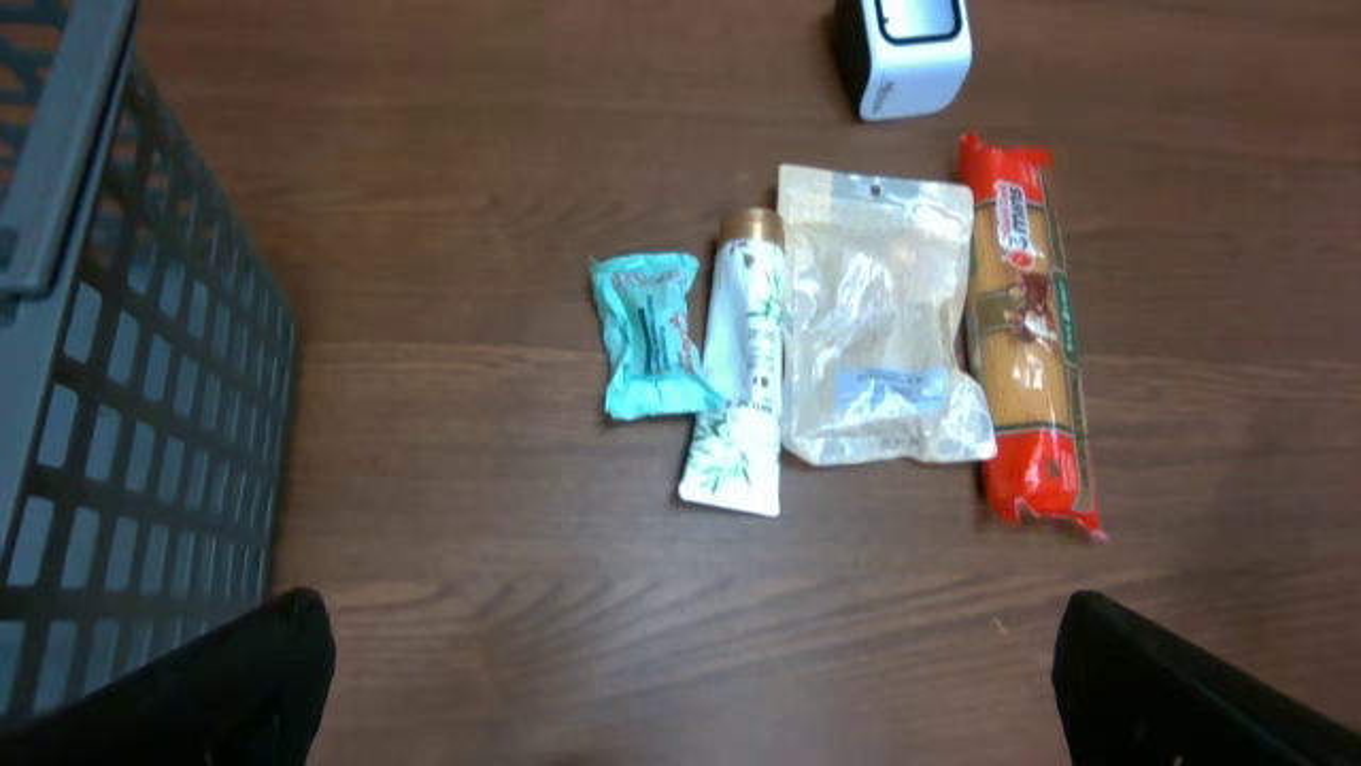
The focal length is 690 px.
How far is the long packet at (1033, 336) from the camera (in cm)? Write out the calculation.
True size ≈ 7.4 cm
Opposite edges: (971, 346), (1074, 331)
Size in the image = √((1074 - 971)² + (346 - 331)²) = 104 px
Depth = focal length · true size / size in the image = 690 · 7.4 / 104 = 49.1 cm
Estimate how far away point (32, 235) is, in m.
0.19
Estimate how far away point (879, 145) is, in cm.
58.4
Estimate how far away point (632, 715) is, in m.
0.43
